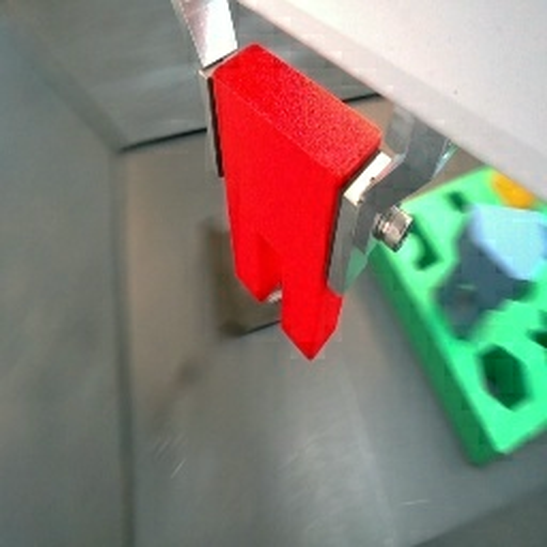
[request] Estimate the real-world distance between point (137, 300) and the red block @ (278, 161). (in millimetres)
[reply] 357 mm
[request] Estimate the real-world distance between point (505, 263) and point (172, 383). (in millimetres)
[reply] 343 mm
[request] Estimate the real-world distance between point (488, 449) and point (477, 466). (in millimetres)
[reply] 37 mm
